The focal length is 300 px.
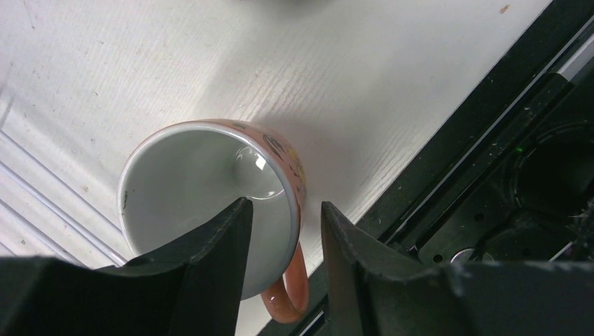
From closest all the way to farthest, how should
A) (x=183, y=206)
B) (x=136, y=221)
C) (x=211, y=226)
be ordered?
1. (x=211, y=226)
2. (x=136, y=221)
3. (x=183, y=206)

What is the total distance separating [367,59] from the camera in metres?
0.197

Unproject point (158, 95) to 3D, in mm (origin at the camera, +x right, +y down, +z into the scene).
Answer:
(-103, -57, 226)

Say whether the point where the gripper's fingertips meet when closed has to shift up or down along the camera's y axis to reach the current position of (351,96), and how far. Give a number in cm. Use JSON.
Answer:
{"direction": "up", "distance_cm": 6.7}

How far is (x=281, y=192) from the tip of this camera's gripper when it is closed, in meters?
0.074

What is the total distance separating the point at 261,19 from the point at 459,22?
12.5cm

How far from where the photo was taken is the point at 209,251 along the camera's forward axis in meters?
0.081

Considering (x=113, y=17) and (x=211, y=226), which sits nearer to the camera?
(x=211, y=226)

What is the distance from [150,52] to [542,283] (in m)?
0.250

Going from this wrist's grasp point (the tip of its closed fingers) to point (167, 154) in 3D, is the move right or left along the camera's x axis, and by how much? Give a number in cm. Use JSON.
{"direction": "left", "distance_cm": 5.6}

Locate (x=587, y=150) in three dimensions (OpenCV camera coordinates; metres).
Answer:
(0.167, -0.012, 0.171)

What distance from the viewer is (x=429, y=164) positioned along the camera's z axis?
0.676ft

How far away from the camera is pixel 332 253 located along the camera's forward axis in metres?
0.090

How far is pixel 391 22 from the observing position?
0.624ft

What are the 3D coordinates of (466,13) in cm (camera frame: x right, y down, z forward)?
(10.5, -9.6, 18.3)

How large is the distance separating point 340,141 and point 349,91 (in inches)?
1.36

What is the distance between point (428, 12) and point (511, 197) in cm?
12.7

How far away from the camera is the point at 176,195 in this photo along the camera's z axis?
0.540ft

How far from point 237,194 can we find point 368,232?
0.333 feet

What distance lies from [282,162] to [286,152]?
16 millimetres

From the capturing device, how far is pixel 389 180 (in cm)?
21.3

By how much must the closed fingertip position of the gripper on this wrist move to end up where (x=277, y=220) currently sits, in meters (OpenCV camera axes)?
(-0.006, 0.013, 0.038)

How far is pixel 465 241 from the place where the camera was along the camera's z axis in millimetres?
207

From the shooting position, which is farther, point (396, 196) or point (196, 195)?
point (396, 196)

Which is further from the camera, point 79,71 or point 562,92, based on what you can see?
point 79,71

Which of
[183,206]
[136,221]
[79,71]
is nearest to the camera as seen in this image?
[136,221]

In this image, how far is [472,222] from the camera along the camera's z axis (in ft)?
0.668
